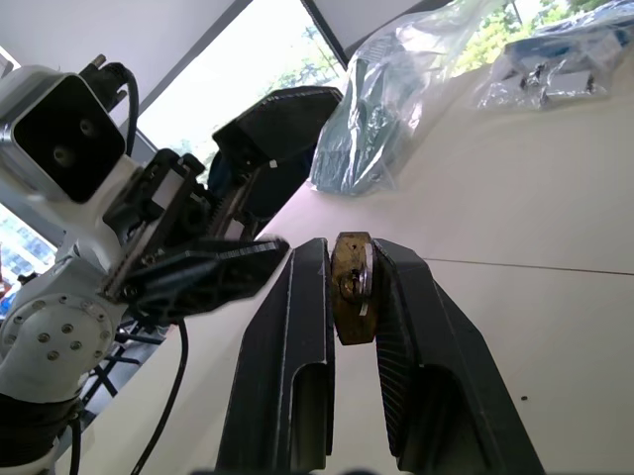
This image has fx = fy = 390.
Order the spot at (308, 251) and the spot at (436, 45) by distance to the camera: which is closest?
the spot at (308, 251)
Give the pixel coordinates of a brass padlock.
(352, 287)
Looking at this photo, what's the depth of the spot at (455, 114)? Give it in centimetres.
49.7 centimetres
